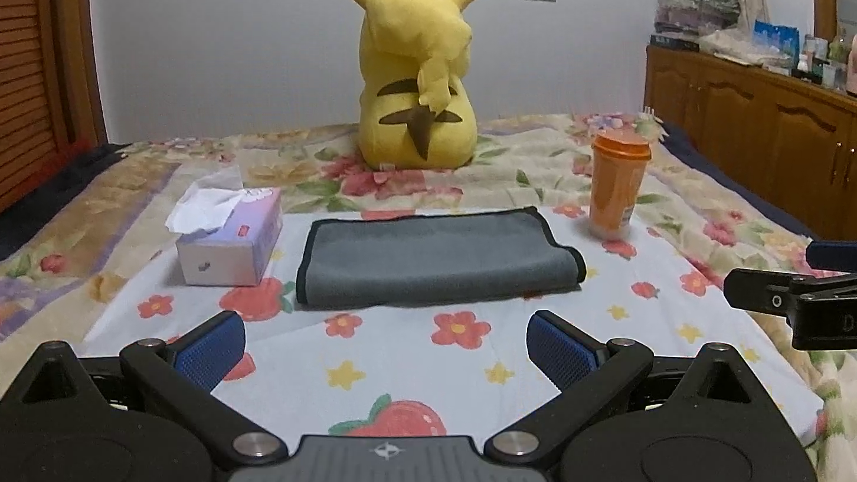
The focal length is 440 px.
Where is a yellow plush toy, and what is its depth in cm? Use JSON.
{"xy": [415, 120], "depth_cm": 76.7}
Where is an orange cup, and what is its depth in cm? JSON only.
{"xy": [622, 154], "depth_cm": 48.3}
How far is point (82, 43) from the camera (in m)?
1.455
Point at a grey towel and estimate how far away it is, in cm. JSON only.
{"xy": [488, 256], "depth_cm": 47.7}
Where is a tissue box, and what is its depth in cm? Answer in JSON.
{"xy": [232, 256], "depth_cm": 44.1}
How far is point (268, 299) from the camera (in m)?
0.435
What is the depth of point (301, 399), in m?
0.314
